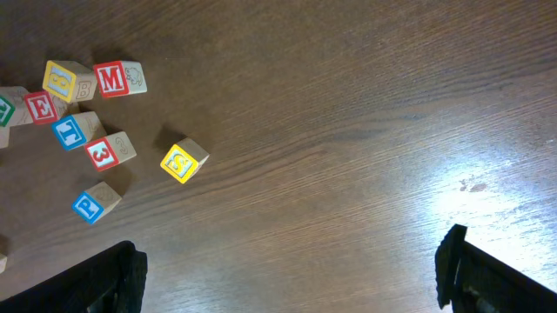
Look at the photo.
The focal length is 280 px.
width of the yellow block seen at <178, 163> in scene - 3.1 centimeters.
